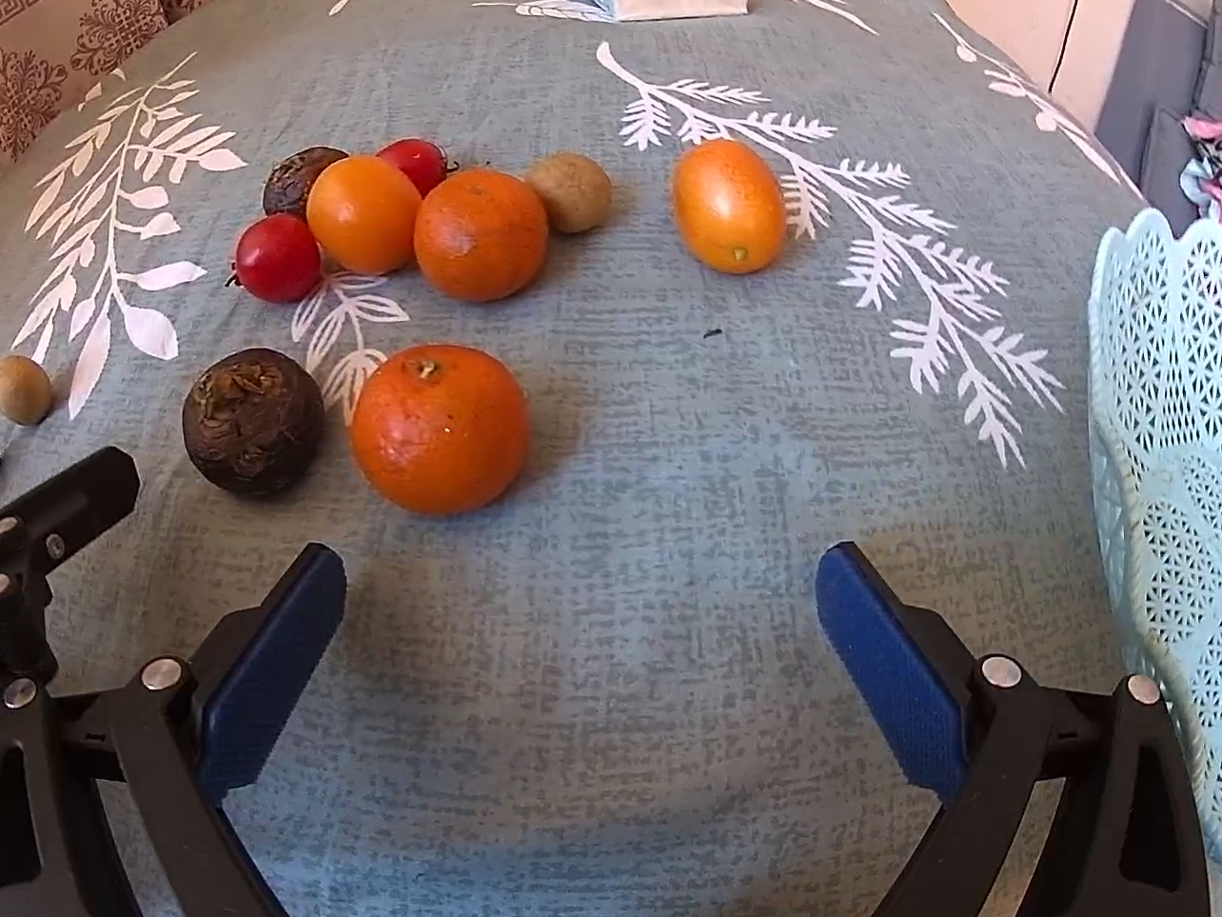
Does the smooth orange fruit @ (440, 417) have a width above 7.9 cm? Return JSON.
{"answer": false}
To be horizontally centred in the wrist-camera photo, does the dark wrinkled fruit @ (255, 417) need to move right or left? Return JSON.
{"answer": "right"}
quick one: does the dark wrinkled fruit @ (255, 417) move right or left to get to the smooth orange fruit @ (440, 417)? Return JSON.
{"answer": "right"}
